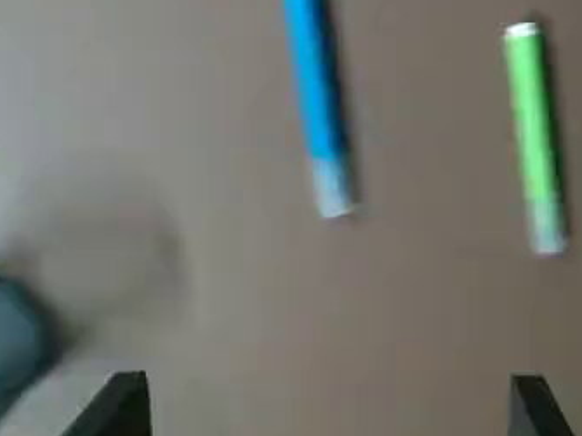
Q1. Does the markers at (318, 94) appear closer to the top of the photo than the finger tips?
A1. Yes.

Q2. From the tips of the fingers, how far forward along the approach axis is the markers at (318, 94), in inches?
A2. 8.8 in or so.

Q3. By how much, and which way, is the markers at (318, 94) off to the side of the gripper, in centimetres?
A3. Estimate: 2.1 cm left.

